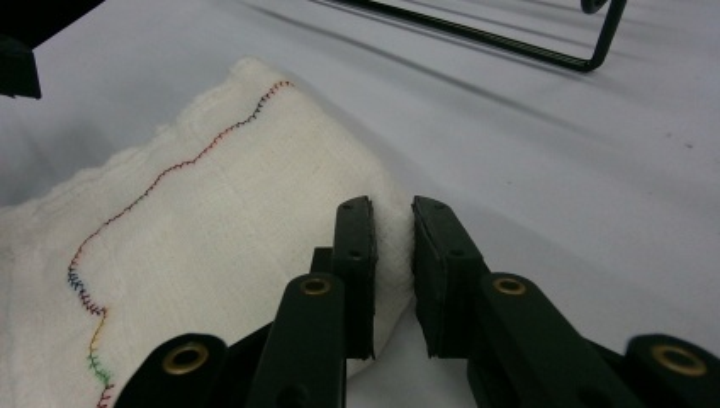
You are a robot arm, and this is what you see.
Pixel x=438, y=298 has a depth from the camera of 2.9 inches.
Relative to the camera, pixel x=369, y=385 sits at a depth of 4.1 inches.
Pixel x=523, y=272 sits 4.3 inches from the camera.
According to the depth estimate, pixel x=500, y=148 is 5.2 inches from the camera.
